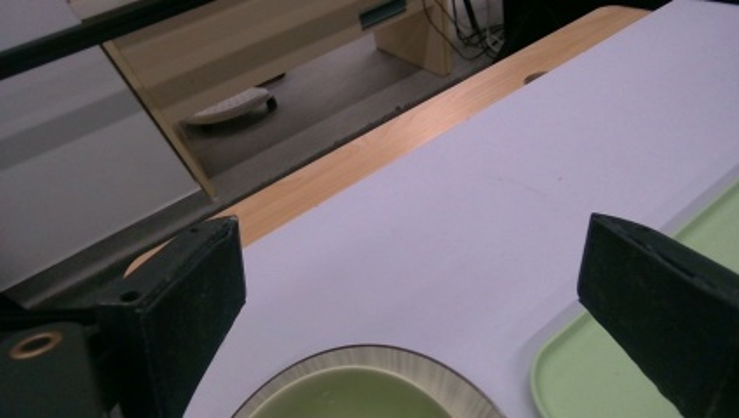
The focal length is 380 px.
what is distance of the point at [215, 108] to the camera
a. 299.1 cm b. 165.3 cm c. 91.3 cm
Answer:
b
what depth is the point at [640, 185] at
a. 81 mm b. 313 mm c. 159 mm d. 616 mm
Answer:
b
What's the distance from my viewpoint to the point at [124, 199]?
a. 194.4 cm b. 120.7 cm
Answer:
b
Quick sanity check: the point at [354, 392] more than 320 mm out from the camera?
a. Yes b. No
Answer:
b
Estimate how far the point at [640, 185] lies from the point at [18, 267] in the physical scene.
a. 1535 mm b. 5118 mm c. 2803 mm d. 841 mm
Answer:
a
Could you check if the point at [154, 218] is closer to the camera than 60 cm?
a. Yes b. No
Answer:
b
